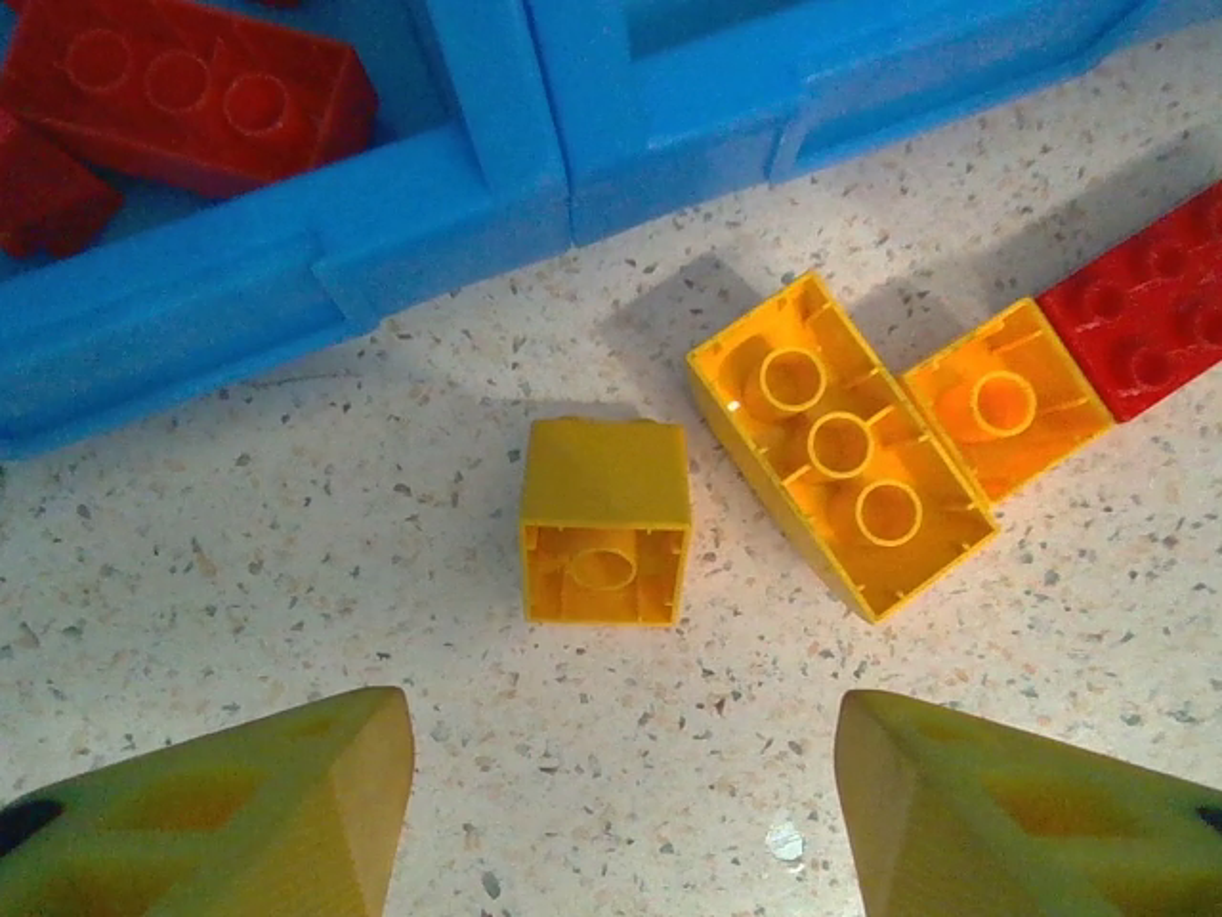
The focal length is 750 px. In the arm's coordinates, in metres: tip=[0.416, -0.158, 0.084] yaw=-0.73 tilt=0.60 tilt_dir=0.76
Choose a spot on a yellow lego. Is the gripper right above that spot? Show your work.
Yellow lego: at (604, 520)
Spot straight below the gripper: (606, 656)
Gap right in the picture ≈ -0.001 m
Gap up in the picture ≈ 0.028 m
Picture right, in the arm's axes = (cos(yaw), sin(yaw)) = (cos(-0.73), sin(-0.73)) = (0.745, -0.667)
Picture up, in the arm's axes = (-sin(yaw), cos(yaw)) = (0.667, 0.745)
Move = gap right × picture right + gap up × picture up = -0.001 × (0.745, -0.667) + 0.028 × (0.667, 0.745) = (0.018, 0.022) m
Goal = tip + move = (0.416, -0.158) + (0.018, 0.022) = (0.434, -0.136) m
Length of the move = √(0.018² + 0.022²) = 0.028 m
Lined up (within 0.02 m)? 0.028 ≥ 0.02, so no
